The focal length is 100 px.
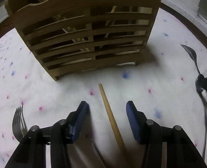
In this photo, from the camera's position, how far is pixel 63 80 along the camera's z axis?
0.142 m

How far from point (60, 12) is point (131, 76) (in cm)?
12.3

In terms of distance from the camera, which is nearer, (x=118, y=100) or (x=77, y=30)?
(x=77, y=30)

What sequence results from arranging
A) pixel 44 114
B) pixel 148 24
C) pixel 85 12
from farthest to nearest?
pixel 44 114 > pixel 148 24 > pixel 85 12

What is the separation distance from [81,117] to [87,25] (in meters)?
0.089

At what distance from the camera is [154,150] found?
0.047 m

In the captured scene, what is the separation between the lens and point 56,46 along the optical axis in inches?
3.92

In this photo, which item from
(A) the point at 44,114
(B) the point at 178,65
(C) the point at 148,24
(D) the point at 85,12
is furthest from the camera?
(B) the point at 178,65

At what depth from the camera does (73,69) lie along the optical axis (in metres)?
0.135

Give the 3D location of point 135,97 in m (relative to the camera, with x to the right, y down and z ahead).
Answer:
(0.043, 0.018, 0.129)

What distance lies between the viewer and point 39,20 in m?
0.061

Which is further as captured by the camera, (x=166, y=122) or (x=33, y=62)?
(x=33, y=62)

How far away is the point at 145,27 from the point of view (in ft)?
0.309

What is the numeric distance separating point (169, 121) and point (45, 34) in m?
0.181

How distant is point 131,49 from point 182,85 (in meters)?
0.109

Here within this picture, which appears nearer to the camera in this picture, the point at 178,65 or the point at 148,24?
the point at 148,24

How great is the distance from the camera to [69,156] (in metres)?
0.095

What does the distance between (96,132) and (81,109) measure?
35 mm

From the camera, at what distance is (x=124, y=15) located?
77mm

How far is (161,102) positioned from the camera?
0.123m

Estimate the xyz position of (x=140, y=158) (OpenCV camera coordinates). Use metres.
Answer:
(0.044, 0.091, 0.092)

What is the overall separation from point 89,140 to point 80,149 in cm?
1.8

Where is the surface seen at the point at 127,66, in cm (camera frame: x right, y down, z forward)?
(3.7, -2.6, 15.1)
